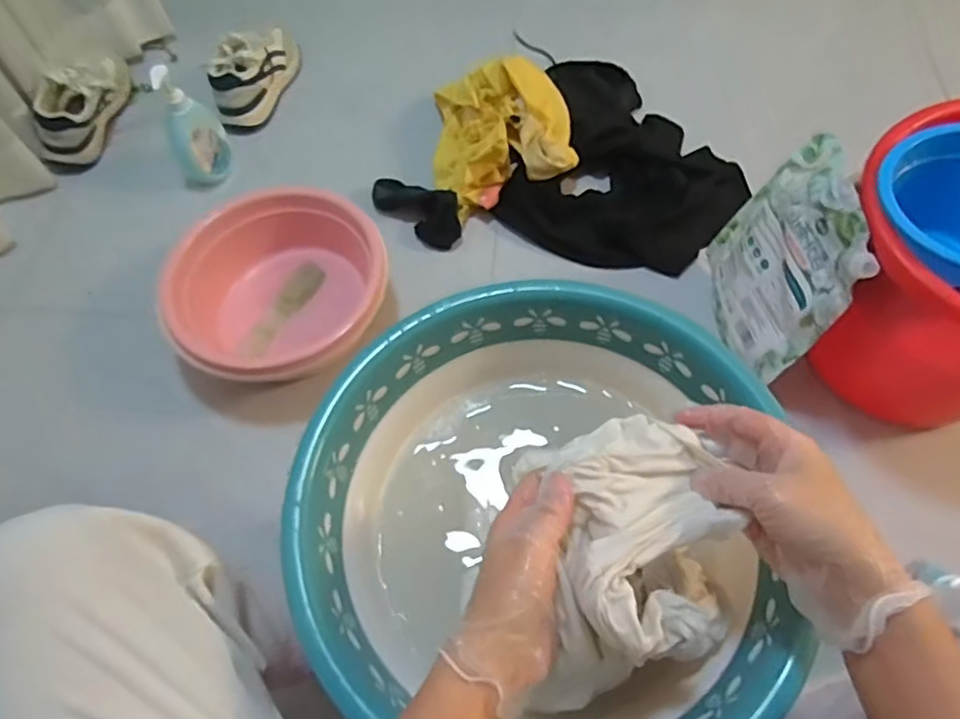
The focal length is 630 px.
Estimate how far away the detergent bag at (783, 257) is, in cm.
80.1
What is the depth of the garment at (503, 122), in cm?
105.1
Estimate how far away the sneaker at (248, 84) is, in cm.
119.9
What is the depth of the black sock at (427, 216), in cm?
104.0
